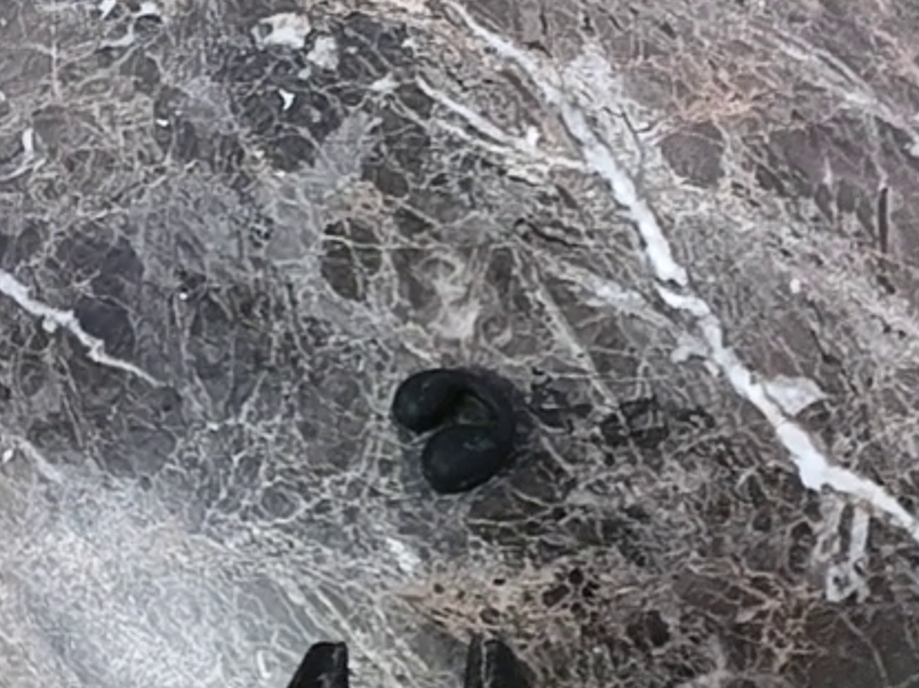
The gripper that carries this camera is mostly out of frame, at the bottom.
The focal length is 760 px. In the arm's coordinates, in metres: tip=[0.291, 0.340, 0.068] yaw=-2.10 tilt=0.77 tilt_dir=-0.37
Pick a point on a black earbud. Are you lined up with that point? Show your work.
Black earbud: at (451, 398)
Spot straight below the gripper: (448, 623)
Gap right in the picture ≈ 0.001 m
Gap up in the picture ≈ 0.047 m
Picture right, in the arm's axes = (cos(yaw), sin(yaw)) = (cos(-2.10), sin(-2.10)) = (-0.505, -0.863)
Picture up, in the arm's axes = (-sin(yaw), cos(yaw)) = (0.863, -0.505)
Move = gap right * picture right + gap up * picture up = 0.001 * (-0.505, -0.863) + 0.047 * (0.863, -0.505) = (0.040, -0.025) m
Target = tip + move = (0.291, 0.340) + (0.040, -0.025) = (0.331, 0.315) m
Length of the move = sqrt(0.040^2 + (-0.025)^2) = 0.047 m
Lined up (within 0.02 m)? 0.047 >= 0.02, so no
